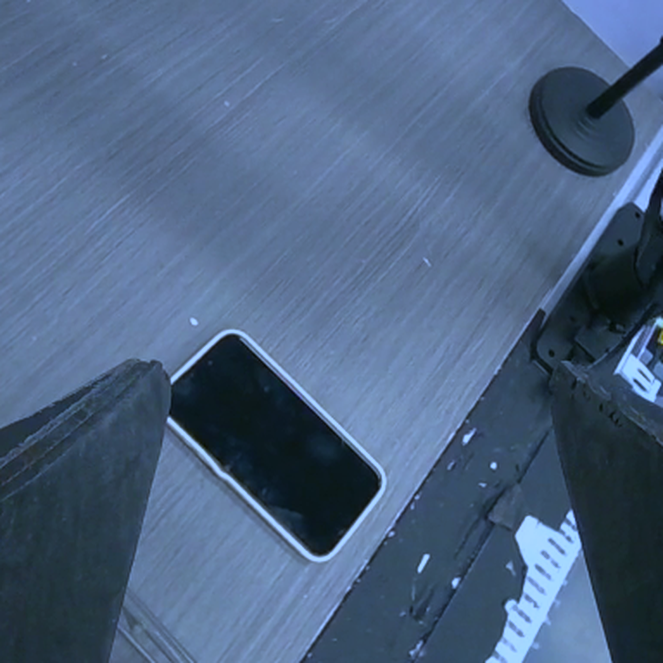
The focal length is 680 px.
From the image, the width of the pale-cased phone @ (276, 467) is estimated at 7 centimetres.
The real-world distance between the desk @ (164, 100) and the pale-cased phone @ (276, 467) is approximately 27 centimetres.
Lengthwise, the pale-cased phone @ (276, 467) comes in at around 15 centimetres.
